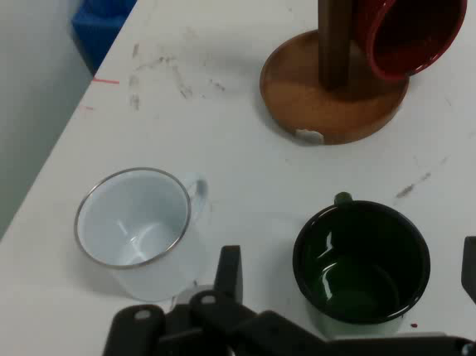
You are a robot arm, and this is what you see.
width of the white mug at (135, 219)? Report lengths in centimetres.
8.7cm
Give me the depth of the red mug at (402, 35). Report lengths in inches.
18.8in
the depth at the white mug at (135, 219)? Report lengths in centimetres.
42.7cm
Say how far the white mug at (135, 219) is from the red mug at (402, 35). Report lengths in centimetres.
30.0cm
